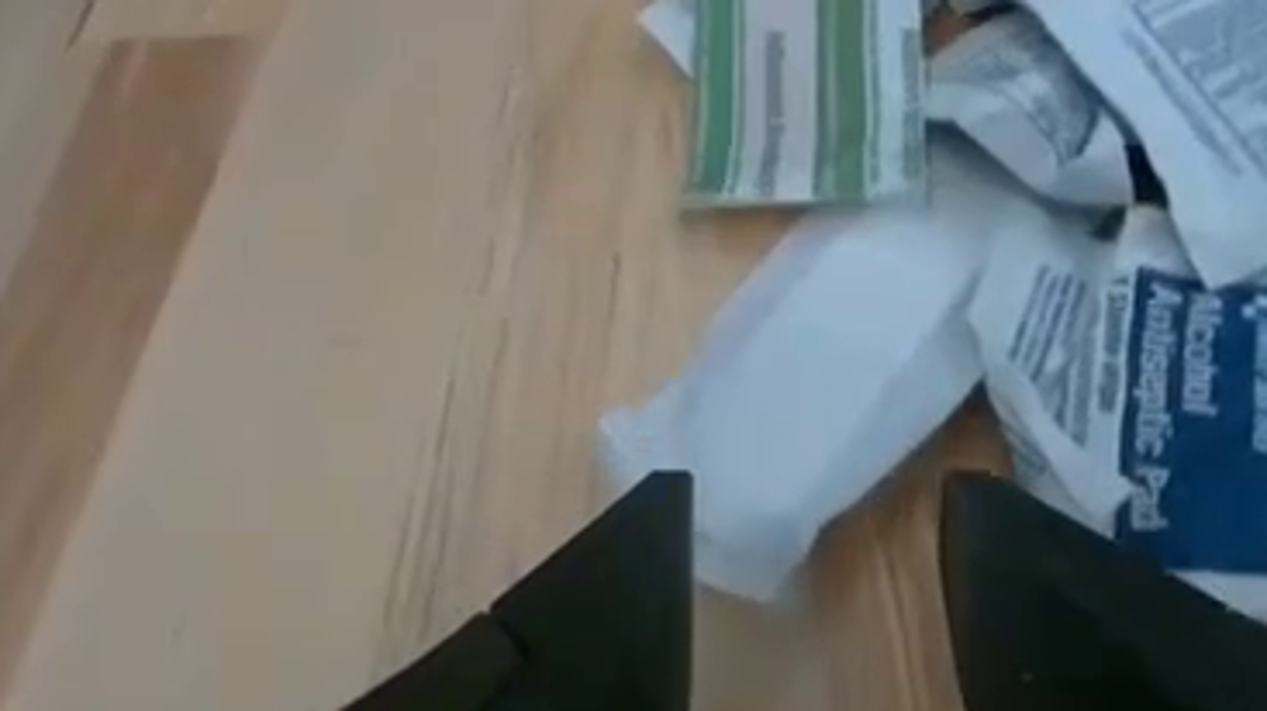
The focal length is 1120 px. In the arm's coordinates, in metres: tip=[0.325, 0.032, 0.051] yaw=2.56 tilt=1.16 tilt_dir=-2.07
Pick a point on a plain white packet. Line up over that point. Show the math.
Plain white packet: pixel (799, 377)
Spot straight below the gripper: (842, 617)
Offset right in the picture ≈ -0.002 m
Offset up in the picture ≈ 0.025 m
Picture right, in the arm's axes = (cos(yaw), sin(yaw)) = (cos(2.56), sin(2.56)) = (-0.836, 0.549)
Picture up, in the arm's axes = (-sin(yaw), cos(yaw)) = (-0.549, -0.836)
Move = offset right * picture right + offset up * picture up = -0.002 * (-0.836, 0.549) + 0.025 * (-0.549, -0.836) = (-0.012, -0.022) m
New position = tip + move = (0.325, 0.032) + (-0.012, -0.022) = (0.313, 0.010) m
Length of the move = sqrt((-0.012)^2 + (-0.022)^2) = 0.025 m
Lined up before the move (within 0.02 m)? 0.025 >= 0.02, so no
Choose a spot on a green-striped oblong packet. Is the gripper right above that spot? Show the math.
Green-striped oblong packet: pixel (806, 12)
Spot straight below the gripper: (842, 617)
Offset right in the picture ≈ 0.004 m
Offset up in the picture ≈ 0.084 m
Picture right, in the arm's axes = (cos(yaw), sin(yaw)) = (cos(2.56), sin(2.56)) = (-0.836, 0.549)
Picture up, in the arm's axes = (-sin(yaw), cos(yaw)) = (-0.549, -0.836)
Move = offset right * picture right + offset up * picture up = 0.004 * (-0.836, 0.549) + 0.084 * (-0.549, -0.836) = (-0.049, -0.068) m
New position = tip + move = (0.325, 0.032) + (-0.049, -0.068) = (0.276, -0.036) m
Length of the move = sqrt((-0.049)^2 + (-0.068)^2) = 0.084 m
Lined up (within 0.02 m)? 0.084 >= 0.02, so no
